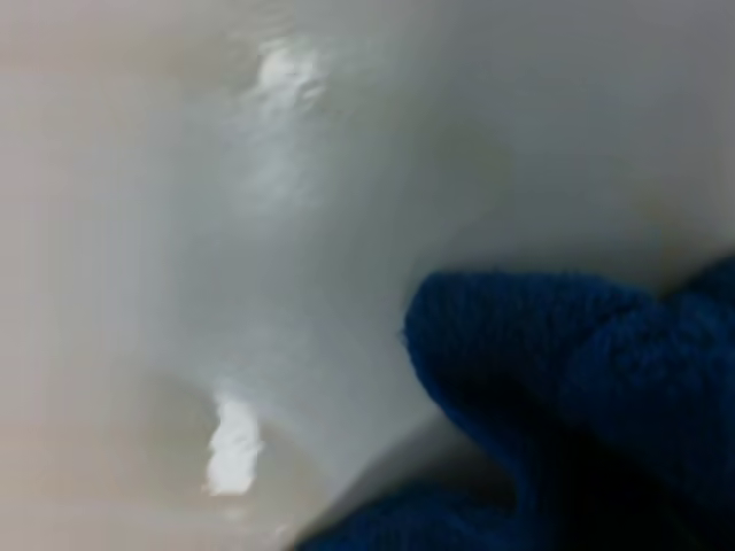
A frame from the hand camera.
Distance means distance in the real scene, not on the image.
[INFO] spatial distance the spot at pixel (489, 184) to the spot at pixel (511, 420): 4 cm.
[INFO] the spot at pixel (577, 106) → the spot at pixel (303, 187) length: 5 cm.
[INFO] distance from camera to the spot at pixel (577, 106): 11 cm.
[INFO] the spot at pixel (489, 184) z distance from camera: 12 cm.
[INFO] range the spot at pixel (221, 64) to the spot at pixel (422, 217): 4 cm.
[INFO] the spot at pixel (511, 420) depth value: 13 cm.
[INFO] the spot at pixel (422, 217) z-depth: 12 cm.
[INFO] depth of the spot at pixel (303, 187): 12 cm.
